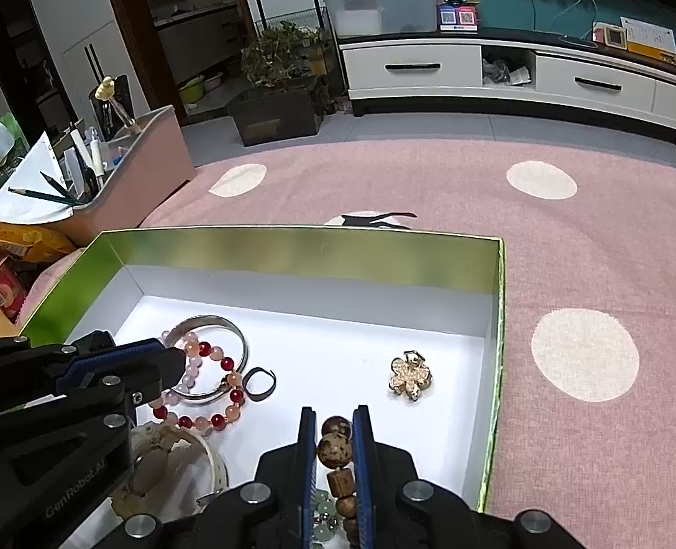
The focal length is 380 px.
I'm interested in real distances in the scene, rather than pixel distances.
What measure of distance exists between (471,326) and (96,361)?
0.189 metres

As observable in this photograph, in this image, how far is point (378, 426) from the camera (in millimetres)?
184

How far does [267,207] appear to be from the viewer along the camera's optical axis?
1.209ft

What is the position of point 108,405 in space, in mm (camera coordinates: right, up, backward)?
(-75, -41, -103)

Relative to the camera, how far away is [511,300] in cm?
23.0

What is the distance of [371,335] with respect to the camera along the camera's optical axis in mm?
226

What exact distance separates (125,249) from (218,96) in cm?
306.8

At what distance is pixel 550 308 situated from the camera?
219mm

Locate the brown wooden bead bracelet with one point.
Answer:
(333, 446)

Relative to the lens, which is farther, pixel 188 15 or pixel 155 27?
pixel 188 15

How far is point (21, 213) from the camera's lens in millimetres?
301

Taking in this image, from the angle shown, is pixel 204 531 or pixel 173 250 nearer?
pixel 204 531

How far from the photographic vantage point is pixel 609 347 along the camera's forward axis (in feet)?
0.615

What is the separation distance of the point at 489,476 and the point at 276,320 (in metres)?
0.182

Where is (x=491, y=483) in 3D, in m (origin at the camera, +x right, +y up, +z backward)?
(0.073, -0.096, -0.150)

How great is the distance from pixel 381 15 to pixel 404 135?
568 millimetres

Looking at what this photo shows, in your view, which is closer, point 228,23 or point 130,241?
point 130,241

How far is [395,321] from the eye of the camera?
0.732 ft
